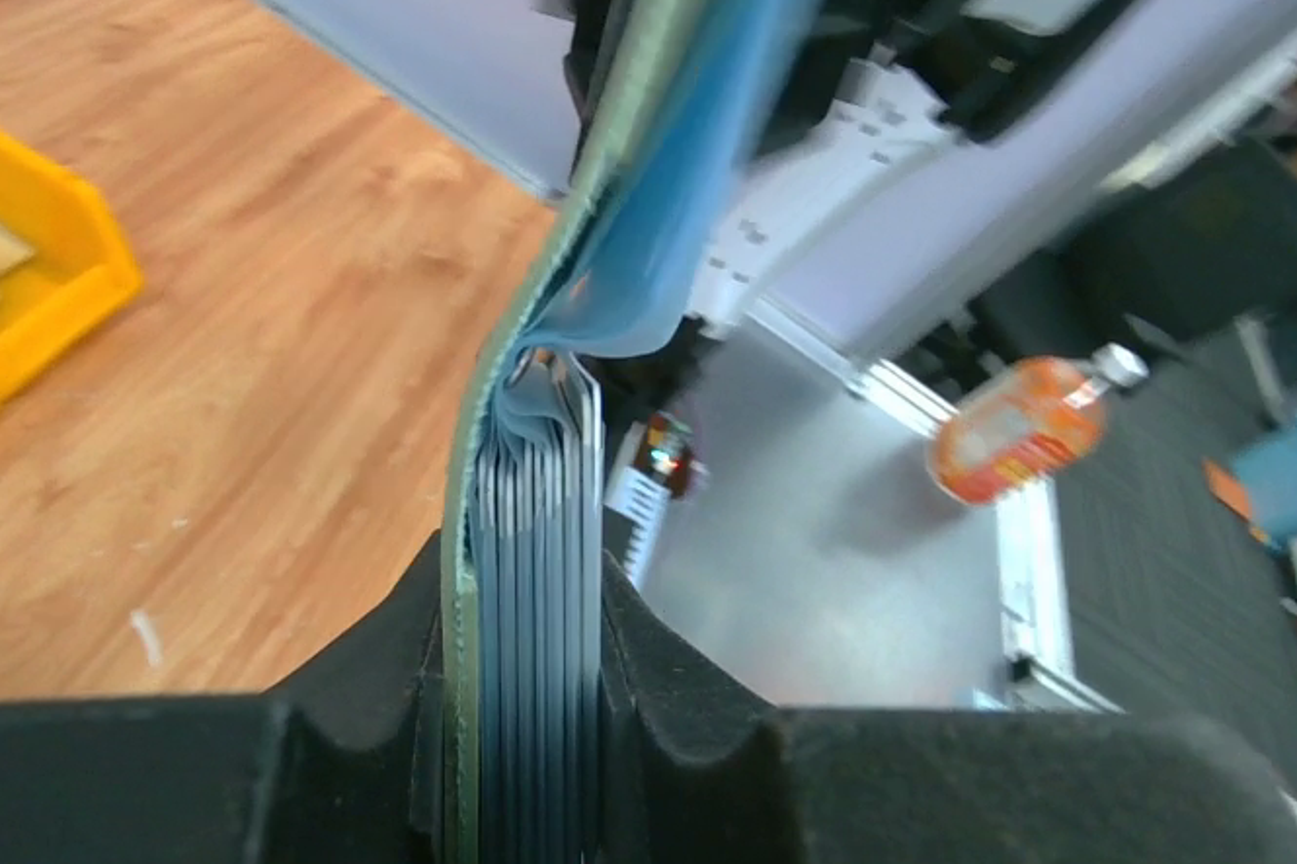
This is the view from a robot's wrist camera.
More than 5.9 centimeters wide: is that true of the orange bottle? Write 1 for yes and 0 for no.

1

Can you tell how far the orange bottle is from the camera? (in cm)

79.2 centimeters

